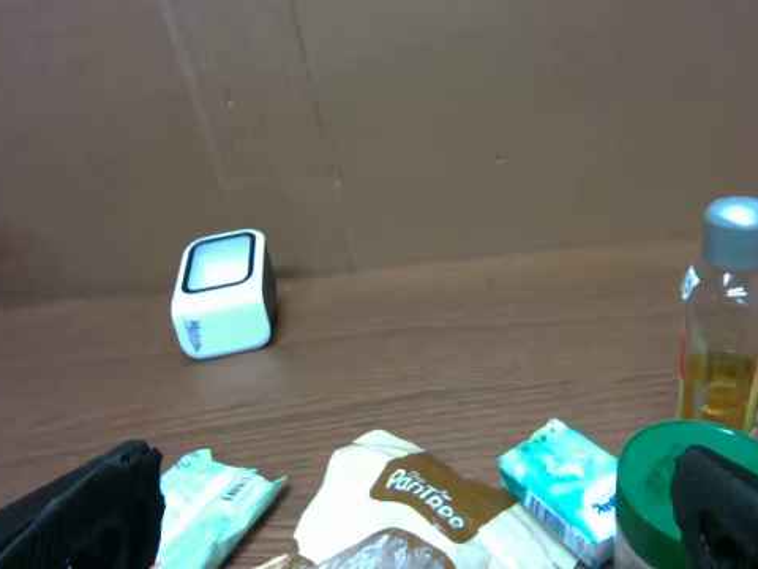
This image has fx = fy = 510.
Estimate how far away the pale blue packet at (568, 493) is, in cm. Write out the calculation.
True span: about 5.4 cm
Endpoints: (542, 521), (607, 453)
Span in pixels = sqrt((607 - 542)^2 + (521 - 453)^2) = 94 px
Distance from the camera = focal length * true span / span in pixels = 510 * 5.4 / 94 = 29.3 cm
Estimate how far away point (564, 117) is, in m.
0.551
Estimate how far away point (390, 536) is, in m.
0.250
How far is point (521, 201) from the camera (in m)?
0.595
